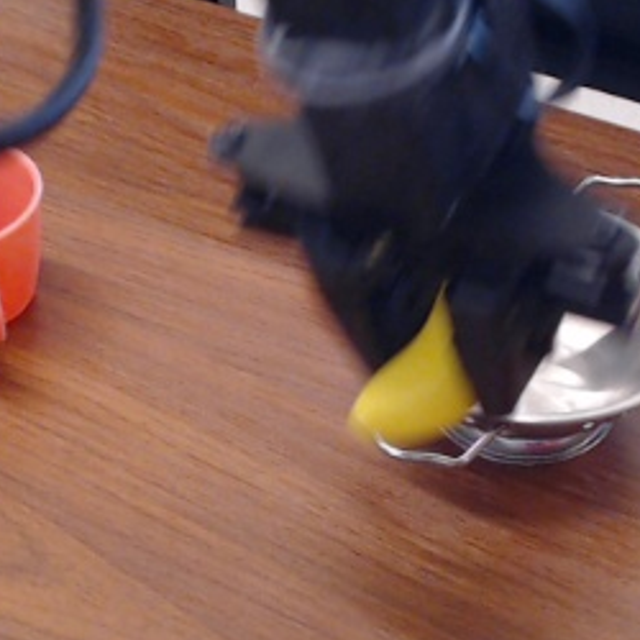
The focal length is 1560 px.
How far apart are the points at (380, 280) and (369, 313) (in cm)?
0.8
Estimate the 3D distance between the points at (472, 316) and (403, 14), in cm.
7.5
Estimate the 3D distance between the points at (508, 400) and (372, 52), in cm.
10.2
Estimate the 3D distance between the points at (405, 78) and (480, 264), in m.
0.057
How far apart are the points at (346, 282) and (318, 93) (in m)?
0.068
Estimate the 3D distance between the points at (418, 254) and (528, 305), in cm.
2.8
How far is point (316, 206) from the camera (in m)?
0.338
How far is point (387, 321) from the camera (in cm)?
37.3
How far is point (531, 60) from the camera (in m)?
0.327
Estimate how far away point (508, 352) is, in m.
0.338
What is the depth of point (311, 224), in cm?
35.2
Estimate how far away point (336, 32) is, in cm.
28.3
